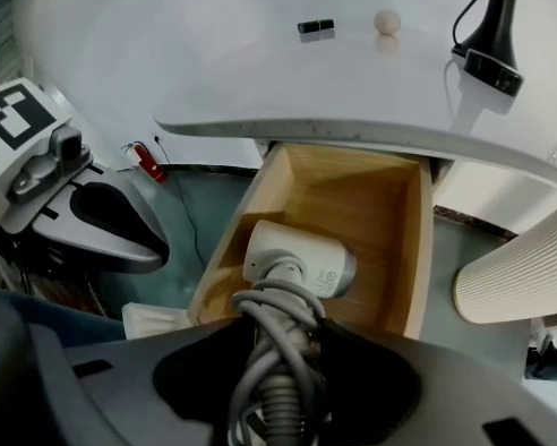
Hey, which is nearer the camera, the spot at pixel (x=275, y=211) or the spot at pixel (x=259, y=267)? the spot at pixel (x=259, y=267)
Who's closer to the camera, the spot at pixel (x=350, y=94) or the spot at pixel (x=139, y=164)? the spot at pixel (x=350, y=94)
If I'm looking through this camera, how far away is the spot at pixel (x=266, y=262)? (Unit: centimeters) approx. 14.6 cm
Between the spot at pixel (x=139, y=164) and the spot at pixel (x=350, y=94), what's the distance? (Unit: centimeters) approx. 190.2 cm
